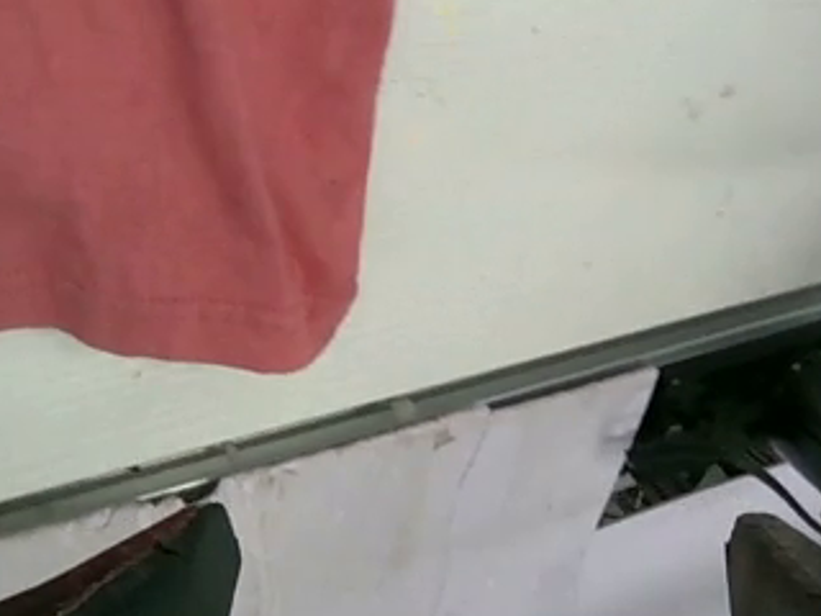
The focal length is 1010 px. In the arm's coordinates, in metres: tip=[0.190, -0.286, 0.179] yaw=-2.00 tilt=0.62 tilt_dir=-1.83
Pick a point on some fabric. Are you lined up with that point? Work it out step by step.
Fabric: pixel (50, 44)
Spot straight below the gripper: (123, 108)
Gap right in the image: about -0.011 m
Gap up in the image: about 0.019 m
Image right, in the arm's axes = (cos(yaw), sin(yaw)) = (cos(-2.00), sin(-2.00)) = (-0.416, -0.909)
Image up, in the arm's axes = (-sin(yaw), cos(yaw)) = (0.909, -0.416)
Move = gap right * image right + gap up * image up = -0.011 * (-0.416, -0.909) + 0.019 * (0.909, -0.416) = (0.022, 0.002) m
Goal = tip + move = (0.190, -0.286) + (0.022, 0.002) = (0.212, -0.284) m
Length of the move = sqrt(0.022^2 + 0.002^2) = 0.022 m
Lined up (within 0.02 m)? 0.022 >= 0.02, so no
